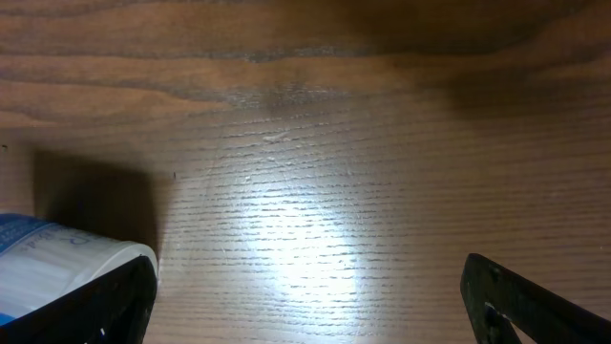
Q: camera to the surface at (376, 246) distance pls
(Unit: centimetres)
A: 17.1
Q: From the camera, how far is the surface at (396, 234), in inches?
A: 6.6
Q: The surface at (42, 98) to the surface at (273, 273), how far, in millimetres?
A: 160
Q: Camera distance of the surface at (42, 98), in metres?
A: 0.166
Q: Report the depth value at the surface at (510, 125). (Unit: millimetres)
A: 143
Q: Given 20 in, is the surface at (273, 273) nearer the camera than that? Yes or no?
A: Yes.
